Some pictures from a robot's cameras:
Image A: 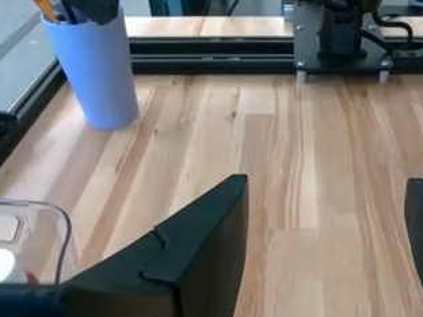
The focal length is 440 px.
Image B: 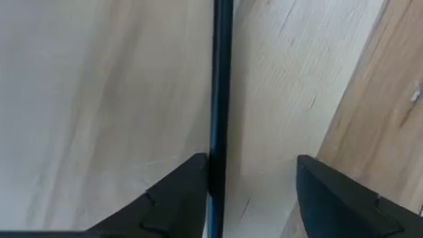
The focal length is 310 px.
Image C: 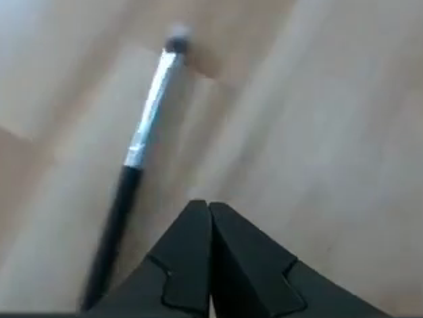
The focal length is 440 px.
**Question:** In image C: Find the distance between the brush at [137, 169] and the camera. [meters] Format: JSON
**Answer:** {"estimate_m": 0.14}

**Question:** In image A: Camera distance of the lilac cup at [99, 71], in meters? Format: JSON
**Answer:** {"estimate_m": 0.47}

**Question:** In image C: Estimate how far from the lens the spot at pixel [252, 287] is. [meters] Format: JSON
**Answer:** {"estimate_m": 0.07}

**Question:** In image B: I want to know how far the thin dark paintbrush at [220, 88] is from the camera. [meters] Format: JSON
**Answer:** {"estimate_m": 0.09}

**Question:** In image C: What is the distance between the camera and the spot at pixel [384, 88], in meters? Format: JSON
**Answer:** {"estimate_m": 0.14}

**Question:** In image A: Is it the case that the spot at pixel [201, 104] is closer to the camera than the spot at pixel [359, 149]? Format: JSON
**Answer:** {"estimate": false}

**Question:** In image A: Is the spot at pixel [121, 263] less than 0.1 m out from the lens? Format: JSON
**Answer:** {"estimate": true}

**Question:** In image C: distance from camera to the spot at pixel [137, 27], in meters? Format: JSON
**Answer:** {"estimate_m": 0.15}

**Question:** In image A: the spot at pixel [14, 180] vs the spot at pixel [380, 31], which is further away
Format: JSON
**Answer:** {"estimate": "spot at pixel [380, 31]"}

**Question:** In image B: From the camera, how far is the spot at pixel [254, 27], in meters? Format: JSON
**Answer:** {"estimate_m": 0.09}

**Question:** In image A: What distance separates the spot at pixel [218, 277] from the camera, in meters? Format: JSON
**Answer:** {"estimate_m": 0.08}

